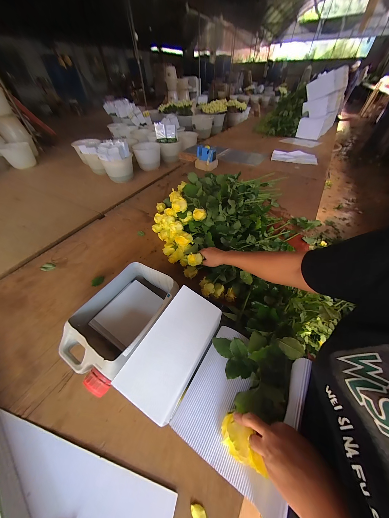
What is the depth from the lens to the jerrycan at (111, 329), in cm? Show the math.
Opposite edges: (168, 275), (88, 389)
Physical size parallel to the image plane ~ 37.9 cm
Size in pixels = sqrt((168 - 88)**2 + (389 - 275)**2) = 139 px
Focal length ~ 170 px
Distance = focal length * physical size / size in pixels = 170 * 37.9 / 139 = 46.4 cm
